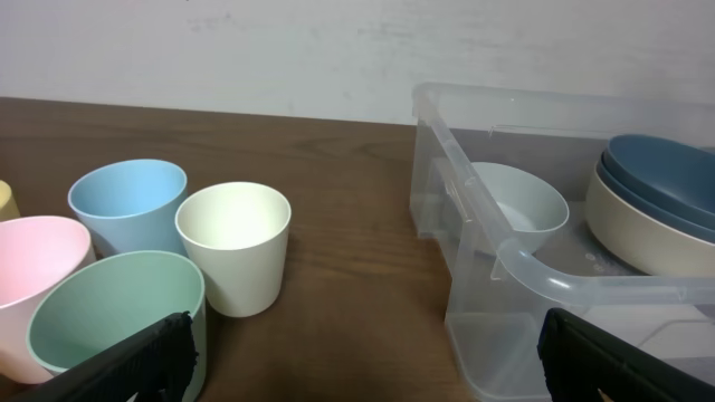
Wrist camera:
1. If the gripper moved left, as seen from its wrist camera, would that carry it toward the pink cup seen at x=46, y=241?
Yes.
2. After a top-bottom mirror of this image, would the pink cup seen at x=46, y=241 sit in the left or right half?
Left.
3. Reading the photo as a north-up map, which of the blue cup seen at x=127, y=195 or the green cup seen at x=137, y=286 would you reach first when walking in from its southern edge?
The green cup.
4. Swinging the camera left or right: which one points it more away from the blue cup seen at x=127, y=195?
Right.
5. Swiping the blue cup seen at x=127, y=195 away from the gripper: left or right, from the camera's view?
Left.
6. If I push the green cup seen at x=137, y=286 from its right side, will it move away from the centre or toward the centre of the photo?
Away from the centre.
